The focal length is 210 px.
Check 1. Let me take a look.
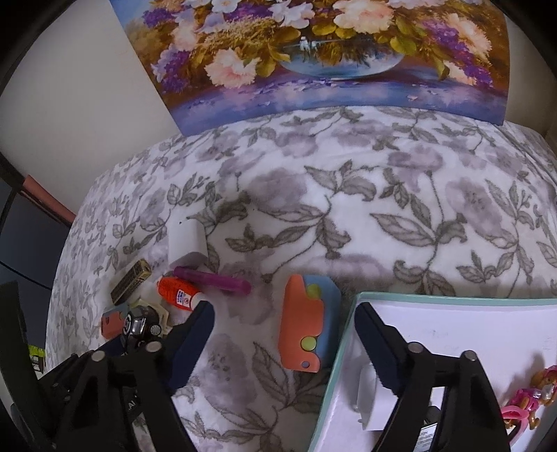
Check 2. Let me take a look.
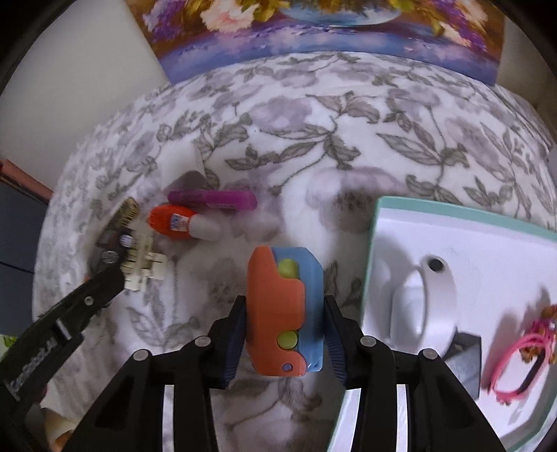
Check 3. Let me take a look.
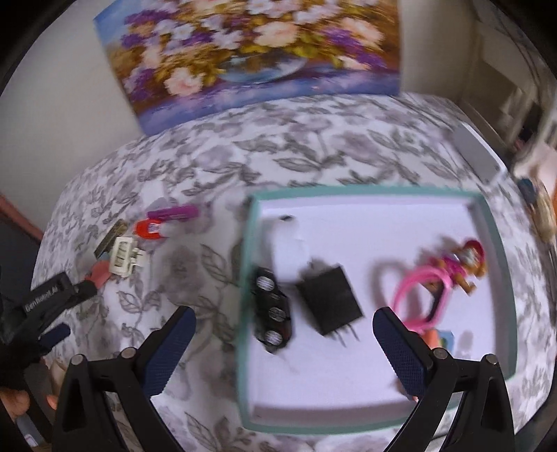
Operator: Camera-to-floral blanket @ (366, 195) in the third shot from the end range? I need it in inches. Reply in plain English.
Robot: Looks like 7.4 inches.
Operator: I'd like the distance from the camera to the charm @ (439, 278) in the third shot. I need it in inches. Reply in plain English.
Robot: Roughly 5.6 inches from the viewpoint.
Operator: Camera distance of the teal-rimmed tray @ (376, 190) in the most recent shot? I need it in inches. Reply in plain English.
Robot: It's roughly 8.2 inches from the lens.
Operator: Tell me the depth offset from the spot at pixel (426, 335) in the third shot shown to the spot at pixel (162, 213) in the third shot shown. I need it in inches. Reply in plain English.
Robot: Looks like 4.4 inches.
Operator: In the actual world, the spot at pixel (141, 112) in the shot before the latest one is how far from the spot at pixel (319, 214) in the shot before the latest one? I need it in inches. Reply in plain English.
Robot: approx 15.2 inches
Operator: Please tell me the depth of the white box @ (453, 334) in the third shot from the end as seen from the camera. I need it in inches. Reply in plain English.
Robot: I'd estimate 4.5 inches.
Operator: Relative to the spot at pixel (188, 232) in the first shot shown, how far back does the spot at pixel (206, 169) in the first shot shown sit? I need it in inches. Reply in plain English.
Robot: Around 3.0 inches deeper.
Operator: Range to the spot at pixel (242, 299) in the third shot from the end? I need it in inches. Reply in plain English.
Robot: It's about 7.1 inches away.
